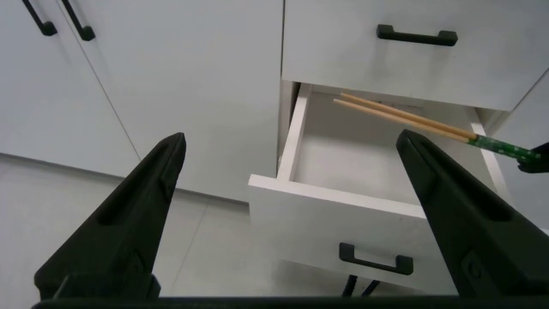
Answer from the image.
The camera depth at the surface at (x=59, y=141) is 79.6 cm.
Measured from the camera, the surface at (x=307, y=40) is 43.1 cm away.
From the viewpoint, the surface at (x=383, y=130) is farther than the surface at (x=334, y=19) by approximately 26.2 cm.
